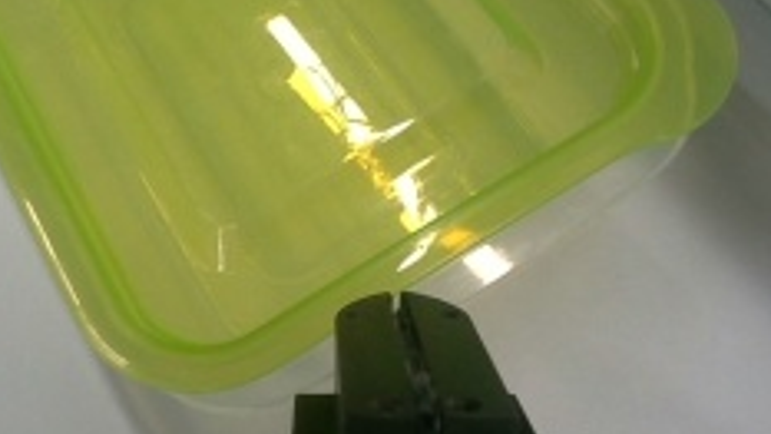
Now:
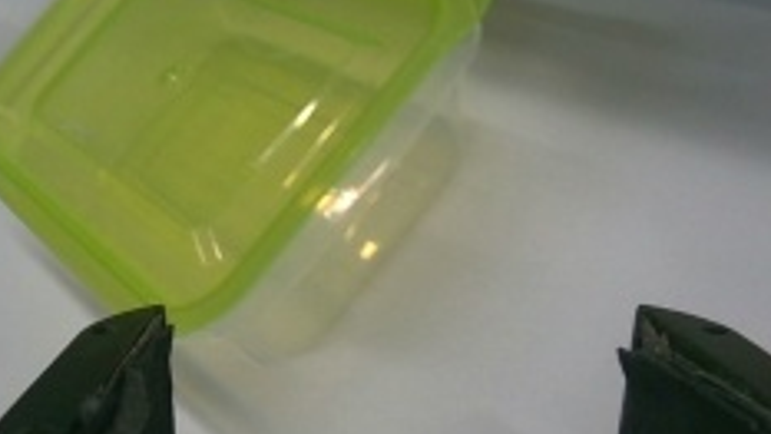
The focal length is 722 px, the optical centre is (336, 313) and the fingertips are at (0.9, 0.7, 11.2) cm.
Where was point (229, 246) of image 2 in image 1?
[267, 267]
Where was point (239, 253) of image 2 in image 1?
[283, 292]
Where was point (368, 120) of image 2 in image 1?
[521, 184]
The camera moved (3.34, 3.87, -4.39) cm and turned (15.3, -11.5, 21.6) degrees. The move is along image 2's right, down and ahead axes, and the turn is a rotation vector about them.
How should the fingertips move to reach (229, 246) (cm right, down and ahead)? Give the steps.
In image 1: (267, 267)
Lens distortion: small
Without the rotation = (267, 267) rotated by (-15.3, 11.5, -21.6) degrees = (434, 460)
Disparity in y = 460 − 246 = 214 px
Pixels from centre = 460 − 313 = 147 px
Depth = (focal length × move down − pixels from centre × move ahead) ÷ disparity = (722 × 3.87 − 147 × (-4.39)) ÷ 214 = (2794.14 − (-645.33)) ÷ 214 = 3439.47 ÷ 214 = 16.1 cm
Right of the camera = (x − centre x) × depth ÷ focal length = (229 − 336) × 16.1 ÷ 722 = -2.4 cm
Down from the camera = (y − centre y) × depth ÷ focal length = (246 − 313) × 16.1 ÷ 722 = -1.5 cm
Offset = (right, down, depth) − fingertips = (-2.4, -1.5, 16.1) − (0.9, 0.7, 11.2) = (-3.3, -2.2, 4.9) cm
Between the fingers? no
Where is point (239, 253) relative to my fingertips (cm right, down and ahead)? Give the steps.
In image 1: (283, 292)
Lens distortion: small
Without the rotation = (283, 292) rotated by (-15.3, 11.5, -21.6) degrees = (460, 479)
Disparity in y = 479 − 253 = 226 px
Pixels from centre = 479 − 313 = 166 px
Depth = (focal length × move down − pixels from centre × move ahead) ÷ disparity = (722 × 3.87 − 166 × (-4.39)) ÷ 226 = (2794.14 − (-728.74)) ÷ 226 = 3522.88 ÷ 226 = 15.6 cm
Right of the camera = (x − centre x) × depth ÷ focal length = (239 − 336) × 15.6 ÷ 722 = -2.1 cm
Down from the camera = (y − centre y) × depth ÷ focal length = (253 − 313) × 15.6 ÷ 722 = -1.3 cm
Offset = (right, down, depth) − fingertips = (-2.1, -1.3, 15.6) − (0.9, 0.7, 11.2) = (-3.0, -2.0, 4.4) cm
Between the fingers? no
